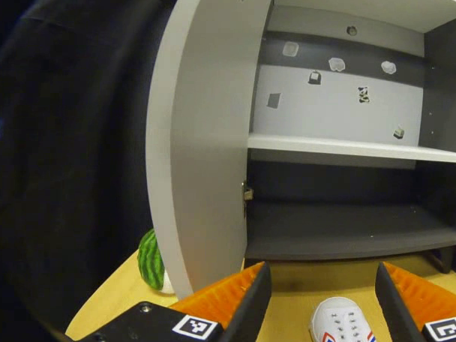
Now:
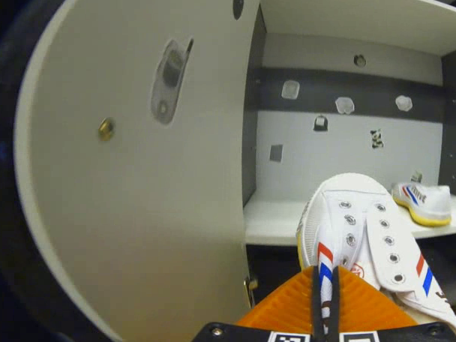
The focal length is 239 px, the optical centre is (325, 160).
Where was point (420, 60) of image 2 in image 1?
[405, 35]
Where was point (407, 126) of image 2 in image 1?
[391, 86]
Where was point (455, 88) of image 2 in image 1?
[434, 58]
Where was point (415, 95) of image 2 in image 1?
[399, 62]
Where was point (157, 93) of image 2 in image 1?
out of view
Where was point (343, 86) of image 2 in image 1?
[336, 50]
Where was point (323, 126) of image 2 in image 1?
[317, 80]
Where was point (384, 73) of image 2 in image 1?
[373, 42]
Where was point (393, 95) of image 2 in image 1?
[379, 60]
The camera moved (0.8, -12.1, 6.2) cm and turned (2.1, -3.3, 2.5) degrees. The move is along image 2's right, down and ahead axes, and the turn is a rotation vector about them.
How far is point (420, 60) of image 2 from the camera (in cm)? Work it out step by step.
In image 1: (405, 35)
Lens distortion: too large to triangulate
Estimated depth ≈ 52.0 cm
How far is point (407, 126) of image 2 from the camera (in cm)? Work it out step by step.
In image 1: (391, 86)
Lens distortion: too large to triangulate
Estimated depth ≈ 54.4 cm
